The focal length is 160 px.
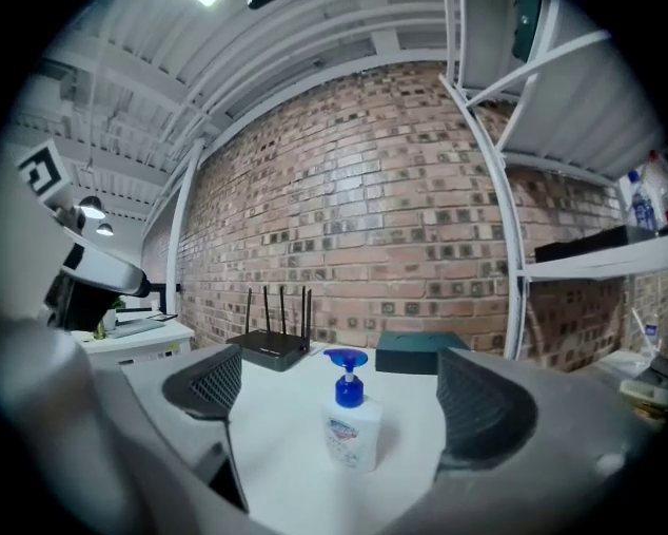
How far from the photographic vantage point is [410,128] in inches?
20.39

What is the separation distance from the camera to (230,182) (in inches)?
38.57

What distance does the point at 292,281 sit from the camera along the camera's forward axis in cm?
67.3

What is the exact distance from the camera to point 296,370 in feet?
1.25

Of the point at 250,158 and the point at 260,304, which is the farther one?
the point at 250,158

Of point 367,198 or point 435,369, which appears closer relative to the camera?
point 435,369

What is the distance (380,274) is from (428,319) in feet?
0.71

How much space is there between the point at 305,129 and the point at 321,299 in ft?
3.07

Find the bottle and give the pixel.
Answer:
(352, 425)

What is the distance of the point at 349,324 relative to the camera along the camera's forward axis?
561mm

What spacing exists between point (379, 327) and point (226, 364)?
0.53 metres

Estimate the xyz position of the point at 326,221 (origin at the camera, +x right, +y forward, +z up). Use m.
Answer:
(-0.032, 0.633, 0.189)

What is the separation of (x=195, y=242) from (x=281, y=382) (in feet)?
4.73

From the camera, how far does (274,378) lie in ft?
1.10

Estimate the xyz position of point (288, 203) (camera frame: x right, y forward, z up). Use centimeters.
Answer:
(-22.2, 72.3, 31.1)

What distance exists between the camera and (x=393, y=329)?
50.0 cm

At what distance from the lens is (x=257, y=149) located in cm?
89.4

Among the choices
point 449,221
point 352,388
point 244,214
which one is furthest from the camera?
point 244,214
